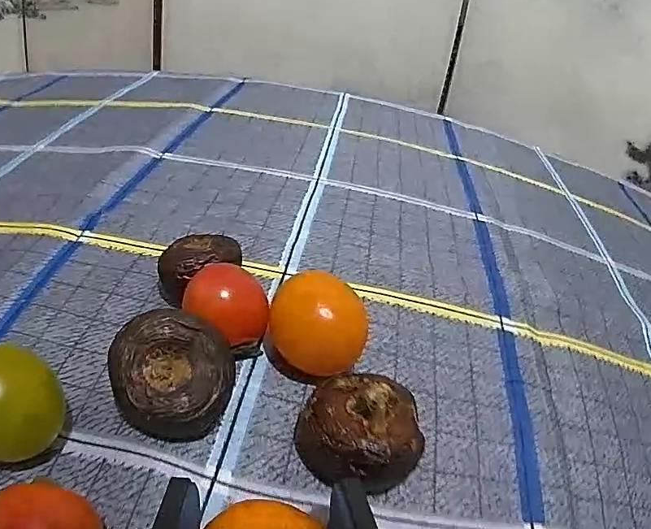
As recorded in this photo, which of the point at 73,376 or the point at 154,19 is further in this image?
the point at 154,19

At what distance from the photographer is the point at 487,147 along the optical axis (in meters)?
0.452

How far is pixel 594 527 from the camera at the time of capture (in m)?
0.141

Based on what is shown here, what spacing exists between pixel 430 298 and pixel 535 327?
0.055m

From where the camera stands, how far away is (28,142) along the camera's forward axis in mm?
326

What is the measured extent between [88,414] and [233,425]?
4.9 cm

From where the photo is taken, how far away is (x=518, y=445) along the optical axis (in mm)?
167

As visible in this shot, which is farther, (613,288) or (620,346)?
(613,288)

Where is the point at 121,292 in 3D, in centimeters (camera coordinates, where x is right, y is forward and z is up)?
(-8.6, 19.9, -1.0)

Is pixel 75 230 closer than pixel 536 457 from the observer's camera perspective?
No

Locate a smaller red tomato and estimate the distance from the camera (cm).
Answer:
[226,304], 16.6 cm

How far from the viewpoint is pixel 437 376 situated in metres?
0.189

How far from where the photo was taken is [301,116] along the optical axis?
42.3 cm

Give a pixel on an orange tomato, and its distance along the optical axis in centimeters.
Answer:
[318,323], 16.4 centimeters

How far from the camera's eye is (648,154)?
69.3 cm

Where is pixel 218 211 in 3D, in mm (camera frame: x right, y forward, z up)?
(-57, 264, 29)

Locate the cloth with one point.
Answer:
(6, 402)

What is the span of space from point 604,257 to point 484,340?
16.9 centimetres

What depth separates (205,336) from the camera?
0.488ft

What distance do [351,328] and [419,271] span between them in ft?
0.304
